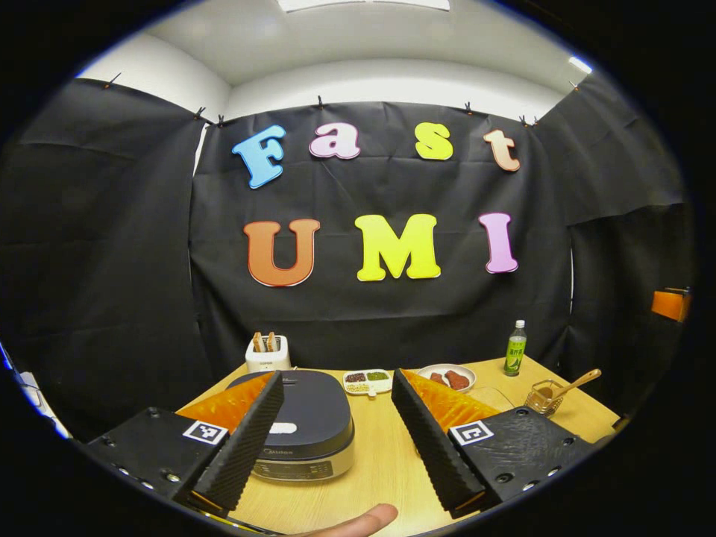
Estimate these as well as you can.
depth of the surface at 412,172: 93 centimetres
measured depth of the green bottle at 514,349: 57 centimetres
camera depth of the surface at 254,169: 91 centimetres
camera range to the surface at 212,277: 83 centimetres
